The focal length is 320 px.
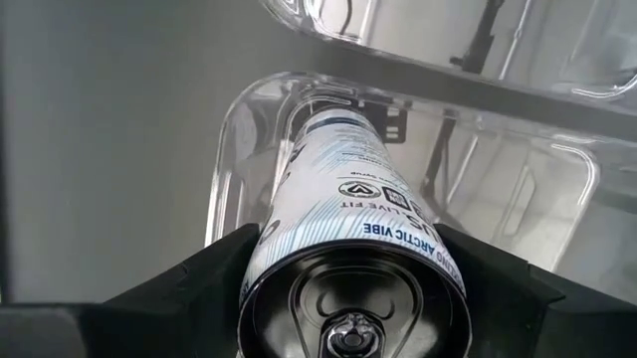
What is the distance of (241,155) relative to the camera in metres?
0.232

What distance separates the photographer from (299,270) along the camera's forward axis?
0.073 m

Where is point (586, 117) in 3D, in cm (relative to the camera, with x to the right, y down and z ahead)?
(18.4, -4.4, 22.0)

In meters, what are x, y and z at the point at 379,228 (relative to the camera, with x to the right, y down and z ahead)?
(0.013, 0.011, 0.073)

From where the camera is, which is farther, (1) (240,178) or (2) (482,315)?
(1) (240,178)

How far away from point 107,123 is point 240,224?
0.119 m

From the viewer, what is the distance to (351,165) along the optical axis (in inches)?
4.08

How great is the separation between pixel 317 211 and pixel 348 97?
0.491 ft

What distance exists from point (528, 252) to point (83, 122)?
34.9cm

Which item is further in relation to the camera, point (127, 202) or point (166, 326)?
point (127, 202)

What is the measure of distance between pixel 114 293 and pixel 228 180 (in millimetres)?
147

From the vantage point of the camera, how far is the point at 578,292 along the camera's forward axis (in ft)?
0.199

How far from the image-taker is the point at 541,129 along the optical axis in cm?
22.3

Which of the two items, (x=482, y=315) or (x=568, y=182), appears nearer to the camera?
(x=482, y=315)

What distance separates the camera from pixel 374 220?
75 millimetres

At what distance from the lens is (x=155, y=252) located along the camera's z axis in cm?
25.8

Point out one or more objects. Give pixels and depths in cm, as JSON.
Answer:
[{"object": "white-and-blue can", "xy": [347, 189], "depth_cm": 8.8}]

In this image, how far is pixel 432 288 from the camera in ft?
0.244
